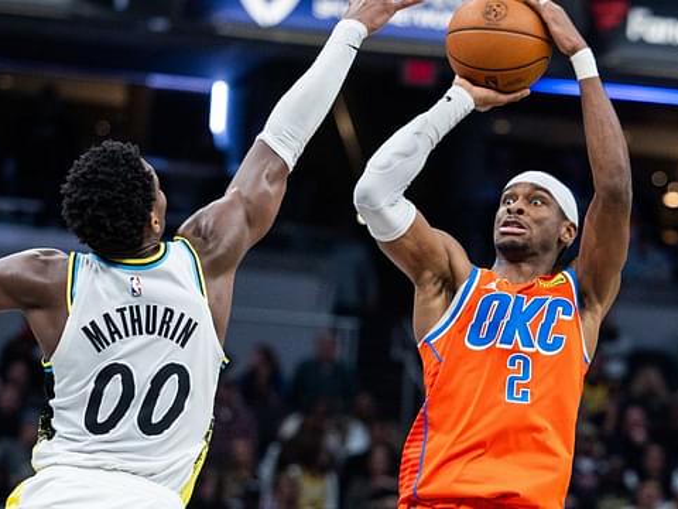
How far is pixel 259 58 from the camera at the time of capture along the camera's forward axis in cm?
1522

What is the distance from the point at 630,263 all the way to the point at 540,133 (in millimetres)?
3431

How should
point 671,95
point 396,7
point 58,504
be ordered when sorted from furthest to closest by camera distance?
point 671,95 → point 396,7 → point 58,504

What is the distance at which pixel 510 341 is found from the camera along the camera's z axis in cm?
520

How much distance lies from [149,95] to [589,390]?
794cm

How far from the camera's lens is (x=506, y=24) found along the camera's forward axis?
553cm

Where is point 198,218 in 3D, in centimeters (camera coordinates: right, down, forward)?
(-43, -11, 451)

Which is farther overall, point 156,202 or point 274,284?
point 274,284

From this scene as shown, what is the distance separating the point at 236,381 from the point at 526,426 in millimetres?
8492

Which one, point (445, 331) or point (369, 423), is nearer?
point (445, 331)

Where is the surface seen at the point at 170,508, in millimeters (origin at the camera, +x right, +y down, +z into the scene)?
(-471, 707, 4109)

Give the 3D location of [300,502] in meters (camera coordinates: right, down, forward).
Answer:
(-0.30, 1.95, 11.56)

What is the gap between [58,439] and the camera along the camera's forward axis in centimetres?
419

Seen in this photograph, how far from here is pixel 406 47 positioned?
1241 cm

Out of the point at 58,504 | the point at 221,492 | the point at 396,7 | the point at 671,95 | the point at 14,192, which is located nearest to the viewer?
the point at 58,504

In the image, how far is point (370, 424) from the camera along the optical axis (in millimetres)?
12944

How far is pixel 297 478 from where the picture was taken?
11.5 m

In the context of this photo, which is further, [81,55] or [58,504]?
[81,55]

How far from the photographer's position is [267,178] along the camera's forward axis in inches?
184

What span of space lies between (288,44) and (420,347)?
7262 millimetres

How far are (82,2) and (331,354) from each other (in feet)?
12.7

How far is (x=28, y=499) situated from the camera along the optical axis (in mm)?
4096

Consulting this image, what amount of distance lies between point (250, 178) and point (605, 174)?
142 cm
